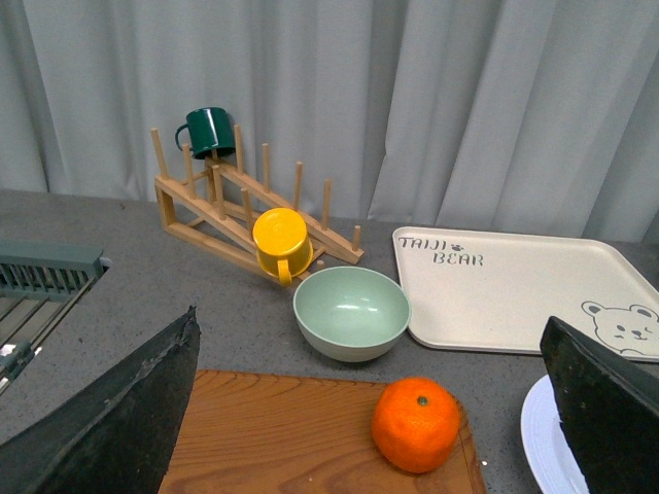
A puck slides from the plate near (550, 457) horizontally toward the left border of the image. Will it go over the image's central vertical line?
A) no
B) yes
B) yes
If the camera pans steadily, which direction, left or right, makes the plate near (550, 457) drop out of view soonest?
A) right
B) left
B) left
